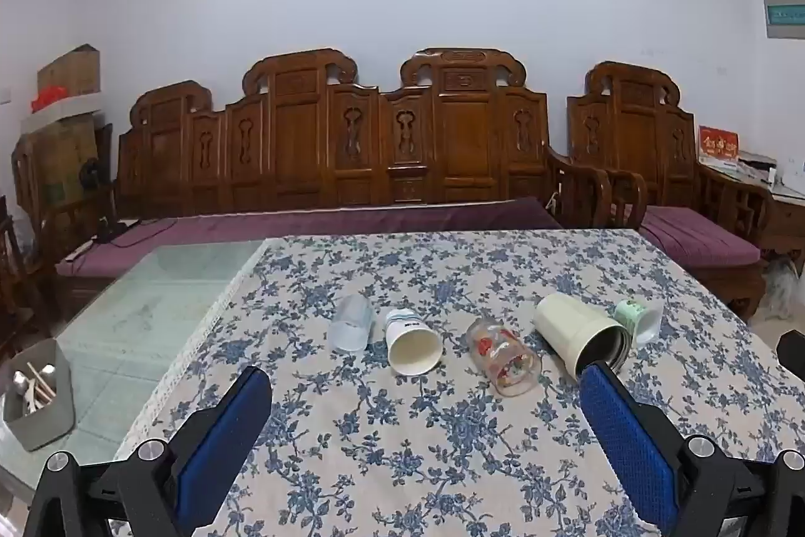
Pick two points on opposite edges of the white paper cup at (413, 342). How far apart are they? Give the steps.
Physical size ≈ 7.5 cm
Edge pixels: (385, 342), (442, 342)
Size in the image = 442 − 385 = 57 px
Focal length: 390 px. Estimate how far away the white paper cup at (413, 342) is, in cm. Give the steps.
Distance = focal length × physical size / size in the image = 390 × 7.5 / 57 = 51.3 cm
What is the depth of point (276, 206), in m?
1.562
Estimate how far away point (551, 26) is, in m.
1.398
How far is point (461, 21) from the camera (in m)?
1.402
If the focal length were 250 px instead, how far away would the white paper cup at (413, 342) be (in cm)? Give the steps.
Distance = focal length × physical size / size in the image = 250 × 7.5 / 57 = 32.9 cm
